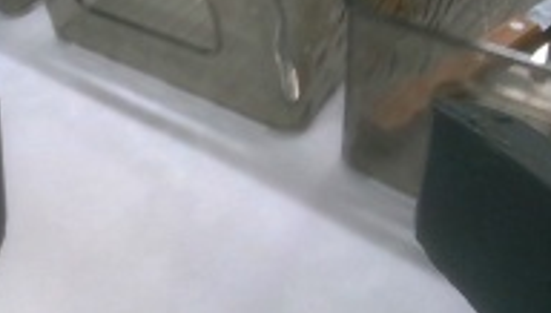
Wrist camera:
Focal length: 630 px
Out of pixel x=53, y=205 and pixel x=497, y=53, which one is the farther away?
[a] pixel x=497, y=53
[b] pixel x=53, y=205
Answer: b
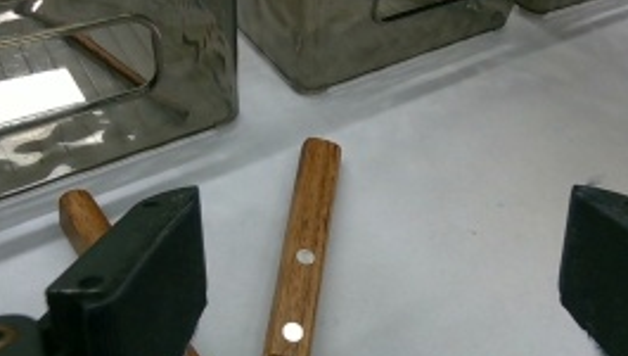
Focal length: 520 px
Out of pixel x=406, y=51 and the wooden-handled knife @ x=297, y=274, which one is the farther away?
[a] the wooden-handled knife @ x=297, y=274
[b] pixel x=406, y=51
Answer: b
